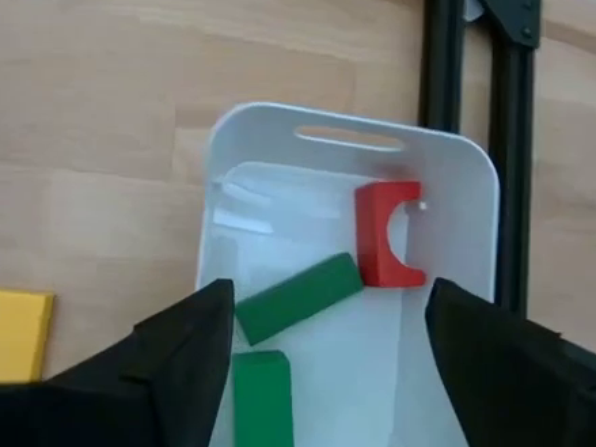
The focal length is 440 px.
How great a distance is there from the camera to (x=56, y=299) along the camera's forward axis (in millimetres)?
239

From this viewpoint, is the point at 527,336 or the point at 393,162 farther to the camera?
the point at 393,162

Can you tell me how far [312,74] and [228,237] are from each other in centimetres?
11.8

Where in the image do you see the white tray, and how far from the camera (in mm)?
(467,203), 228 mm

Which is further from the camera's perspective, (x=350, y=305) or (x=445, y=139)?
(x=350, y=305)

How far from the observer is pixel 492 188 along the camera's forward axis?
0.213 metres

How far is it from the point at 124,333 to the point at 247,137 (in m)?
0.130

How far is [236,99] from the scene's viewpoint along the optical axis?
0.270m

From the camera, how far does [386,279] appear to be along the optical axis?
24.9cm

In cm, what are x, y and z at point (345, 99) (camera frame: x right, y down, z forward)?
(3.1, -8.1, 28.6)

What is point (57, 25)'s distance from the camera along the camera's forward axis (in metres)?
0.248

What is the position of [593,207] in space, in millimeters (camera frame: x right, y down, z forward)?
(220, -12, 326)

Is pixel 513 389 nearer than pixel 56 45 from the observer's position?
Yes

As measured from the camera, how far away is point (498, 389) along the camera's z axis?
2.99 inches

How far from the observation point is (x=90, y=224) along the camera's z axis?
24.6 centimetres

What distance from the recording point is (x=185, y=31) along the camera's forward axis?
26.5cm

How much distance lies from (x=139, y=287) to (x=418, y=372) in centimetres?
17.1

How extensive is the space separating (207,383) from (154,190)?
7.58 inches
